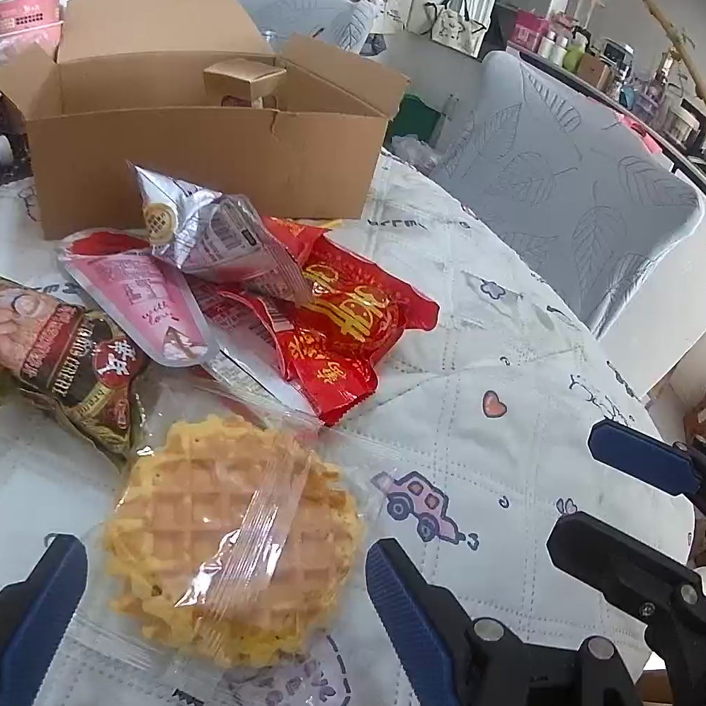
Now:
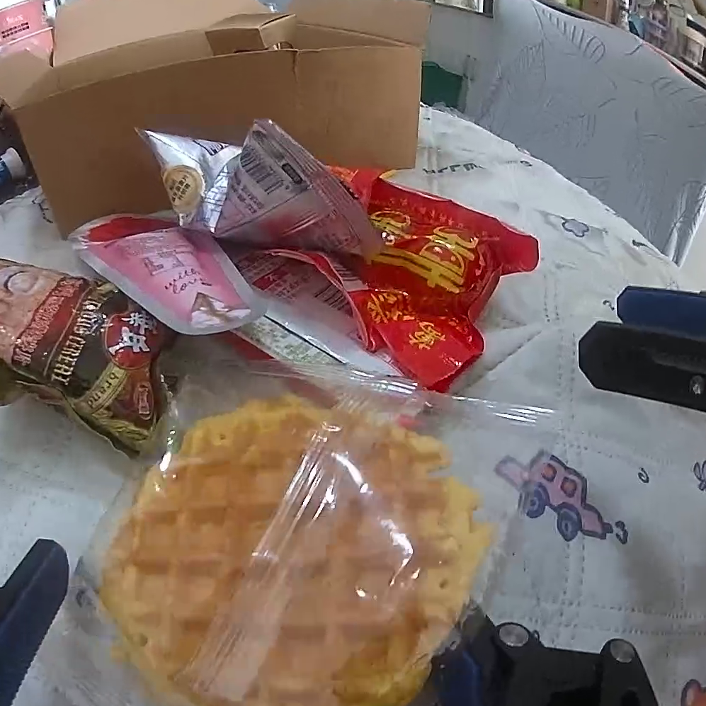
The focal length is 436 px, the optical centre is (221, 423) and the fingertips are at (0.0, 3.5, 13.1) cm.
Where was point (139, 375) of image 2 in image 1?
[119, 393]
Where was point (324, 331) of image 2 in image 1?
[253, 359]
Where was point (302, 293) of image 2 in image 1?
[240, 325]
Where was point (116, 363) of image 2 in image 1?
[103, 382]
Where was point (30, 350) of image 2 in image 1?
[36, 366]
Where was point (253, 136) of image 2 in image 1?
[224, 206]
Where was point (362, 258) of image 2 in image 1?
[293, 303]
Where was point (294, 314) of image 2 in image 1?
[232, 342]
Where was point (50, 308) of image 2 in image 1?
[51, 331]
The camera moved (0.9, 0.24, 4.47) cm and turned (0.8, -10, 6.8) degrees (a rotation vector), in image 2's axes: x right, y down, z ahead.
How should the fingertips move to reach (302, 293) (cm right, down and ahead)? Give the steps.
Same point in image 1: (240, 325)
Lens distortion: too large to triangulate
Depth by eye ≈ 16.1 cm
Right of the camera ≈ 3.1 cm
Down from the camera ≈ -5.0 cm
Offset = (right, down, depth) − fingertips = (3.1, -5.0, 16.1) − (0.0, 3.5, 13.1) = (3.1, -8.5, 3.0) cm
Is that point where the fingertips would close? no
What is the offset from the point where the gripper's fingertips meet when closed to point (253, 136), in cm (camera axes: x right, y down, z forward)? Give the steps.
Same point in image 1: (224, 206)
Lens distortion: too large to triangulate
Depth by eye ≈ 11.7 cm
Right of the camera ≈ 1.0 cm
Down from the camera ≈ -9.2 cm
Offset = (right, down, depth) − fingertips = (1.0, -9.2, 11.7) − (0.0, 3.5, 13.1) = (1.0, -12.7, -1.4) cm
Is that point where the fingertips would close? no
